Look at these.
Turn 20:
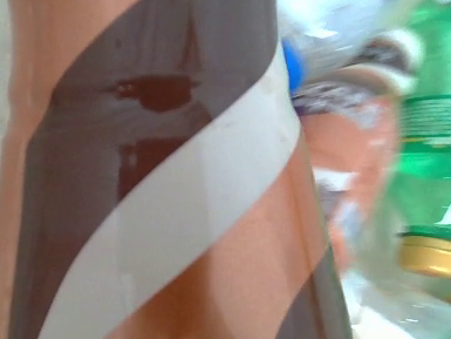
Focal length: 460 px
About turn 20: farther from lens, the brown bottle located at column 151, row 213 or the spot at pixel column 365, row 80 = The spot at pixel column 365, row 80
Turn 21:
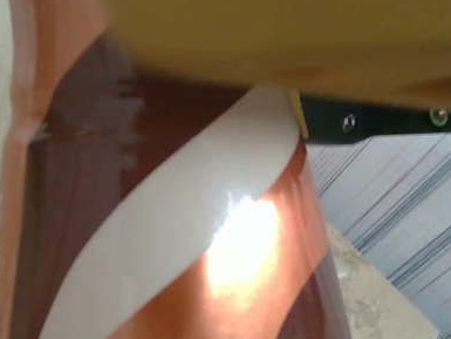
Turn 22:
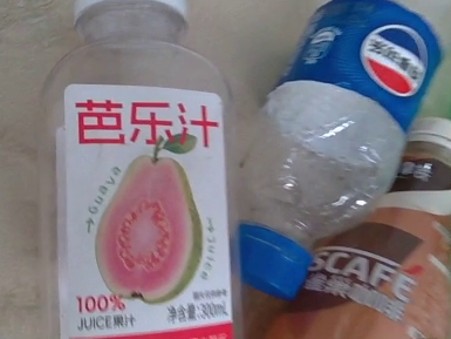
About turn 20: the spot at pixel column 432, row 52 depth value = 11 inches
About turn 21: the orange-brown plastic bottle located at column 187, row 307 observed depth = 2 inches
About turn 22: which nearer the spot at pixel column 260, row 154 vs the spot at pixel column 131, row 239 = The spot at pixel column 131, row 239
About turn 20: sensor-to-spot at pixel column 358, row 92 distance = 8 inches
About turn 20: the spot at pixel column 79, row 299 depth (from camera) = 2 inches
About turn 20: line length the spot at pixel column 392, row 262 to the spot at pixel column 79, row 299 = 11 inches
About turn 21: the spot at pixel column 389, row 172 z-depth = 29 inches
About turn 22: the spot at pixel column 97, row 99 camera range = 5 inches
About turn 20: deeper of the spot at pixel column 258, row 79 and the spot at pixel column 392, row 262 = The spot at pixel column 392, row 262
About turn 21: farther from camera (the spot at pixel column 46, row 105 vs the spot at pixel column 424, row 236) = The spot at pixel column 424, row 236
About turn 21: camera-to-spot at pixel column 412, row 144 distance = 28 inches
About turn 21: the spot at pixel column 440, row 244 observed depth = 28 inches
